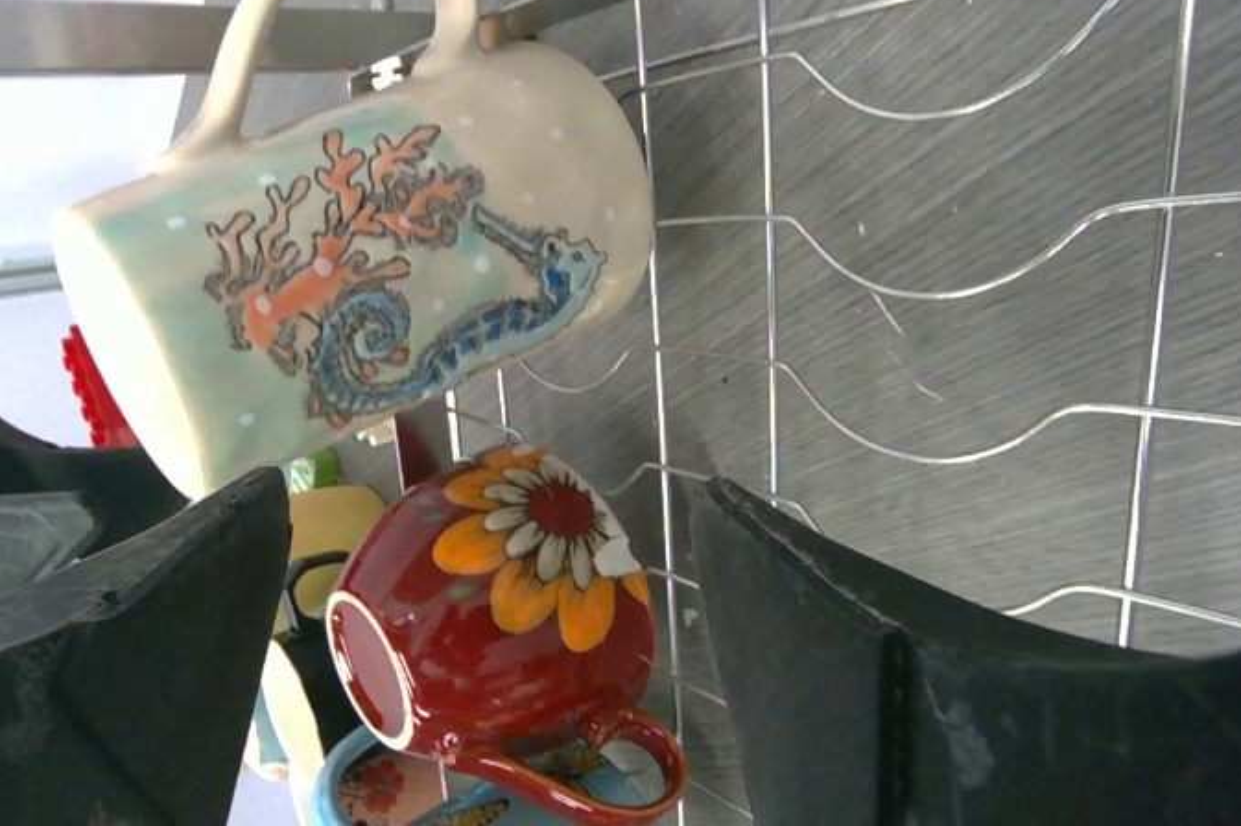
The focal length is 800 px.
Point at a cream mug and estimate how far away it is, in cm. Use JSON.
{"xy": [338, 262], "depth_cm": 17.5}
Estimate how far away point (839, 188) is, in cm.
23.3
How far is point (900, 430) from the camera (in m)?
0.235
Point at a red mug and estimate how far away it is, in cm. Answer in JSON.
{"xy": [489, 624], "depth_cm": 24.5}
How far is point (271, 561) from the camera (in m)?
0.138
